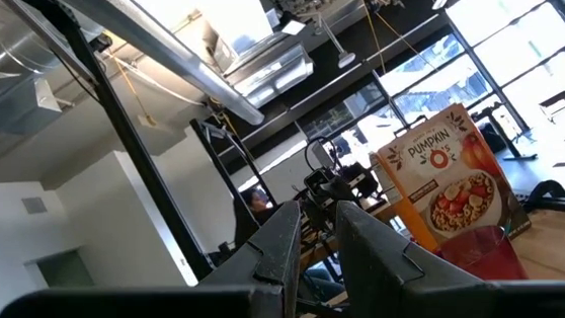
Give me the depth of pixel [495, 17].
14.9 ft.
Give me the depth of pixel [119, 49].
10.8 ft.
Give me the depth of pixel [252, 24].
10.9 ft.
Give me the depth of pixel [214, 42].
12.4 ft.
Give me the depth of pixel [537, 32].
14.5 ft.
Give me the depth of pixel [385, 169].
2.2 ft.
